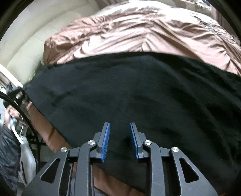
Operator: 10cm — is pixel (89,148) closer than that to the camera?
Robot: Yes
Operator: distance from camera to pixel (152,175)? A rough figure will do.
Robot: 5cm
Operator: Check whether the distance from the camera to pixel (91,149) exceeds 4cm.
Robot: Yes
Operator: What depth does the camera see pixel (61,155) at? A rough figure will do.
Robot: 6cm
